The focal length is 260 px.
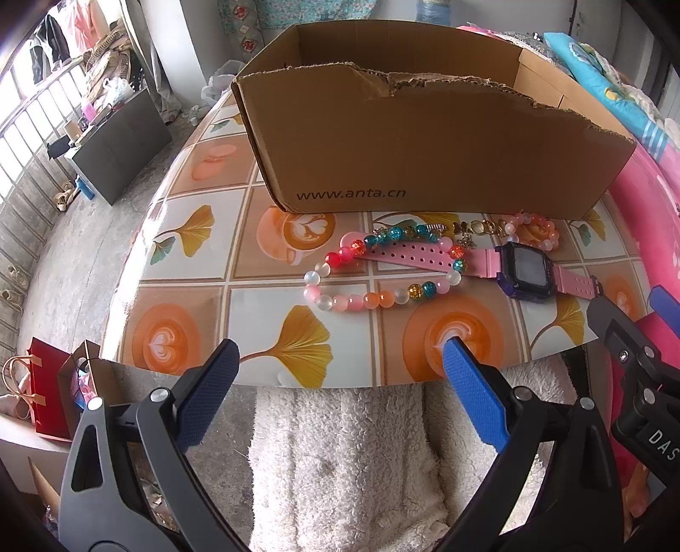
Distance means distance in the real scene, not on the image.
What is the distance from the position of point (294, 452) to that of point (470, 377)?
0.13m

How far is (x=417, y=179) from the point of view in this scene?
162 millimetres

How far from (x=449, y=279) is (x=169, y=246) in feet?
0.73

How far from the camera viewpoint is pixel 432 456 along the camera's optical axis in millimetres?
168

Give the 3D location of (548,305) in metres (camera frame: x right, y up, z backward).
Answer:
(0.150, -0.025, -0.146)

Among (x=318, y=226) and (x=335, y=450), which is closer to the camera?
(x=335, y=450)

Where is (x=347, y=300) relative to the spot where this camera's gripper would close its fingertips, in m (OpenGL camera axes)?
(0.003, 0.017, -0.026)

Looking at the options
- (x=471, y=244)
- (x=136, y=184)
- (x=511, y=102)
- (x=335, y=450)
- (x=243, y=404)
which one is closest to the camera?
(x=511, y=102)

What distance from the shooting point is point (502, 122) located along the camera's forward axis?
11.3 cm

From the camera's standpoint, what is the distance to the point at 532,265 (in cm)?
15.0

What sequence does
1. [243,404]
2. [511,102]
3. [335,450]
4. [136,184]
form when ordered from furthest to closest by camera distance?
[136,184] → [243,404] → [335,450] → [511,102]

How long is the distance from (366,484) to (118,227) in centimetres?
134.9

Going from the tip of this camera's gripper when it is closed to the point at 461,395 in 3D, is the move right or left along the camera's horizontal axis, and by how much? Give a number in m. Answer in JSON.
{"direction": "right", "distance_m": 0.047}

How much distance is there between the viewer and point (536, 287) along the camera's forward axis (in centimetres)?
14.3

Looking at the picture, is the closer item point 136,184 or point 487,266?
point 487,266

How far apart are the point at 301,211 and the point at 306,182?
0.03 metres

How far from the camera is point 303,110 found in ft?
0.39

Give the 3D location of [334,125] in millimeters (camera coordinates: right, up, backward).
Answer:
(-4, 80, -127)

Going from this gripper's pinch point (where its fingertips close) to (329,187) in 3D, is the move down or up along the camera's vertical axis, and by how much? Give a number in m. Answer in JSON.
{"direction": "up", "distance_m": 0.091}

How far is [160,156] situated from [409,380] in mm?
1604

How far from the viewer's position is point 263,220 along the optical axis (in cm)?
19.5

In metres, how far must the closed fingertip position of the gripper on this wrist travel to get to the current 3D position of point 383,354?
0.03

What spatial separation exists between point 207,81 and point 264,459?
191.3 cm

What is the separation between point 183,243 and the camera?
189 millimetres

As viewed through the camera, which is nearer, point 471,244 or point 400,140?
point 400,140

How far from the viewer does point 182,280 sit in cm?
17.3

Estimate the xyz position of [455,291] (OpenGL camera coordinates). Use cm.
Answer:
(7.4, -1.4, -15.8)
